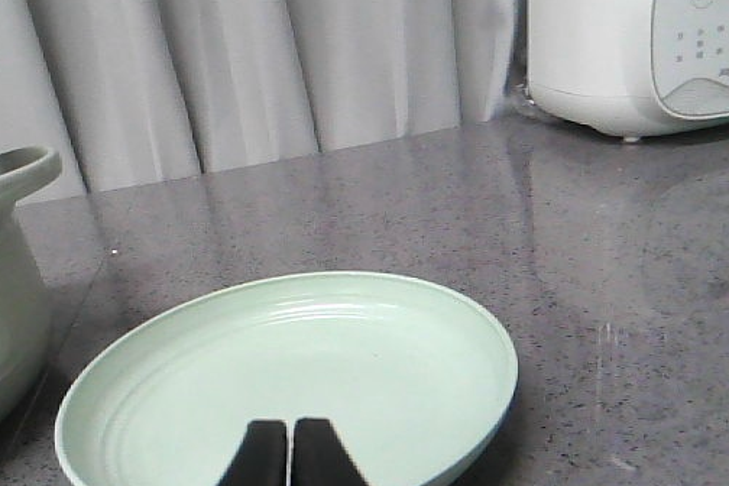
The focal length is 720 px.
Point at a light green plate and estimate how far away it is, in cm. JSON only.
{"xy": [392, 357], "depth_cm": 34.9}
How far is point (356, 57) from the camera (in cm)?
75.1
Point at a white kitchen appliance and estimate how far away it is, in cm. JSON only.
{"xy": [642, 51], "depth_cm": 55.0}
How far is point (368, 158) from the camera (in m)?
0.724
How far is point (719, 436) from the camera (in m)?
0.276
